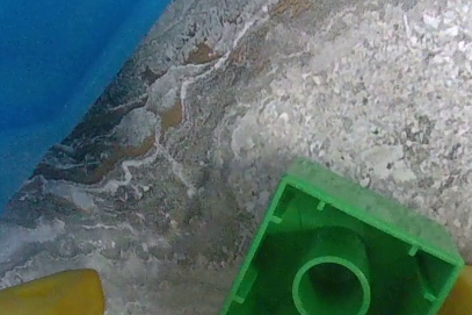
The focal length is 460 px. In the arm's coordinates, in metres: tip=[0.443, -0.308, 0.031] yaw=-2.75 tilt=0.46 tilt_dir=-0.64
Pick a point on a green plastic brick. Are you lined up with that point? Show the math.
Green plastic brick: pixel (329, 291)
Spot straight below the gripper: (266, 294)
Gap right in the image ≈ 0.013 m
Gap up in the image ≈ 0.002 m
Image right, in the arm's axes = (cos(yaw), sin(yaw)) = (cos(-2.75), sin(-2.75)) = (-0.924, -0.382)
Image up, in the arm's axes = (-sin(yaw), cos(yaw)) = (0.382, -0.924)
Move = gap right * image right + gap up * image up = 0.013 * (-0.924, -0.382) + 0.002 * (0.382, -0.924) = (-0.011, -0.007) m
Target = tip + move = (0.443, -0.308) + (-0.011, -0.007) = (0.432, -0.315) m
Length of the move = sqrt((-0.011)^2 + (-0.007)^2) = 0.013 m
Lined up (within 0.02 m)? 0.013 < 0.02, so yes
